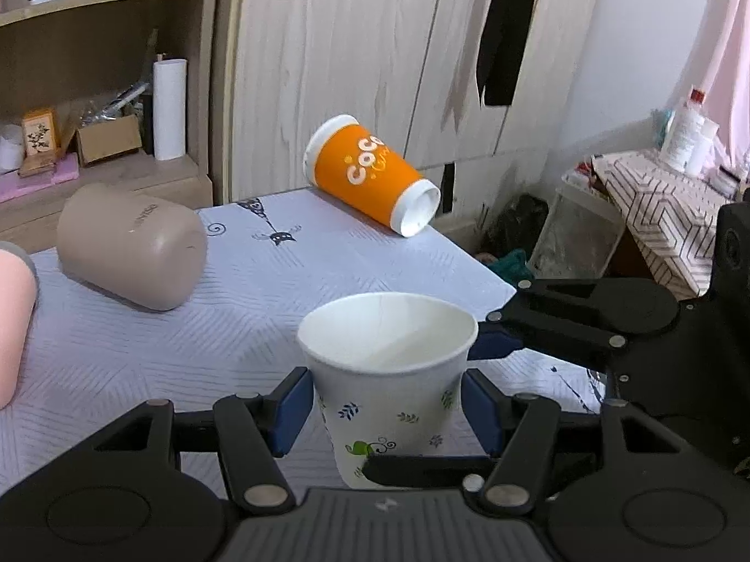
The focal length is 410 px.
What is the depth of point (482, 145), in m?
1.011
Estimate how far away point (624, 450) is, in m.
0.066
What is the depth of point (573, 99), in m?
1.174
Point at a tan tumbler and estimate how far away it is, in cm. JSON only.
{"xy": [141, 247], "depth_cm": 22.4}
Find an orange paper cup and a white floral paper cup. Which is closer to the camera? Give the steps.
Orange paper cup: pixel (346, 161), depth ≈ 39.5 cm
White floral paper cup: pixel (395, 407), depth ≈ 13.3 cm
Depths: 13.3 < 39.5
Answer: white floral paper cup
